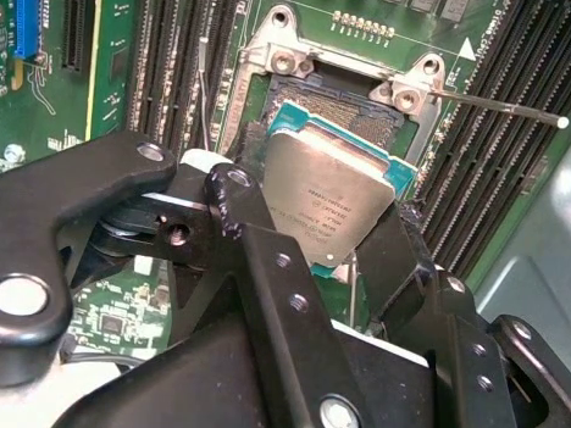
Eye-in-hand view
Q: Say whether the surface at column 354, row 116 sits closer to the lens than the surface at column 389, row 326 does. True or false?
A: False
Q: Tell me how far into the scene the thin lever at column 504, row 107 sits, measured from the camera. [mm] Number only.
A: 125
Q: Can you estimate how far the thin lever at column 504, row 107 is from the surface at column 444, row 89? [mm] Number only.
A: 53
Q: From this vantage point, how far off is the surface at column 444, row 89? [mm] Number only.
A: 175
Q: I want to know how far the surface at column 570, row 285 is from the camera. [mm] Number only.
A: 166
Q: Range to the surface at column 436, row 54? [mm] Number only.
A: 169
